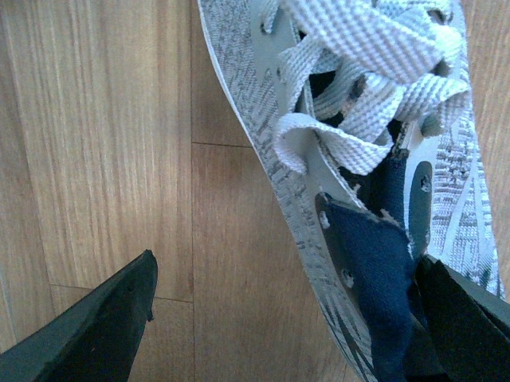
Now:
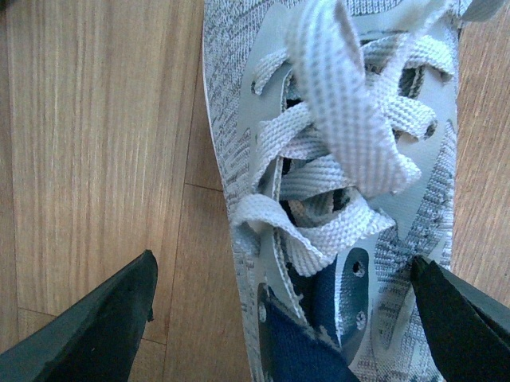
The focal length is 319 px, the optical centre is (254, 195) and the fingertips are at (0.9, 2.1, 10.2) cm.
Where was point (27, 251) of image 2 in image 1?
[51, 229]
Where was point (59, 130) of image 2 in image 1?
[65, 107]
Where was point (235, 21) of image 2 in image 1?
out of view
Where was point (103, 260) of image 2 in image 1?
[124, 228]
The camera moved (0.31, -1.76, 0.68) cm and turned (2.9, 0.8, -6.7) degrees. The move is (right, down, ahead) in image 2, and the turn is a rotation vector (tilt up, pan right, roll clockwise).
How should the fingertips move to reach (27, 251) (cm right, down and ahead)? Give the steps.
In image 1: (51, 229)
Lens distortion: small
With the camera's turn undone = (51, 229) rotated by (-2.9, -0.8, 6.7) degrees = (40, 221)
Parallax in y = 221 - 251 = -30 px
Pixels from centre = 221 - 195 = 26 px
Depth = (focal length × move down - pixels from centre × move ahead) / parallax = (319 × (-1.76) - 26 × 0.68) / (-30) = (-561.44 - 17.68) / (-30) = -579.12 / (-30) = 19.3 cm
Right of the camera ≈ -13.9 cm
Down from the camera ≈ 3.5 cm
From the fingertips = (right, down, depth) - fingertips = (-13.9, 3.5, 19.3) - (0.9, 2.1, 10.2) = (-14.8, 1.4, 9.1) cm
Would the fingertips close on that exact spot? no
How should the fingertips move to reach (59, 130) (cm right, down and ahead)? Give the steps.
In image 1: (65, 107)
Lens distortion: small
With the camera's turn undone = (65, 107) rotated by (-2.9, -0.8, 6.7) degrees = (72, 102)
Parallax in y = 102 - 130 = -28 px
Pixels from centre = 102 - 195 = -93 px
Depth = (focal length × move down - pixels from centre × move ahead) / parallax = (319 × (-1.76) - (-93) × 0.68) / (-28) = (-561.44 - (-63.24)) / (-28) = -498.2 / (-28) = 17.8 cm
Right of the camera = (x - centre x) × depth / focal length = (59 - 254) × 17.8 / 319 = -10.9 cm
Down from the camera = (y - centre y) × depth / focal length = (130 - 195) × 17.8 / 319 = -3.6 cm
From the fingertips = (right, down, depth) - fingertips = (-10.9, -3.6, 17.8) - (0.9, 2.1, 10.2) = (-11.8, -5.7, 7.6) cm
Would the fingertips close on that exact spot? no
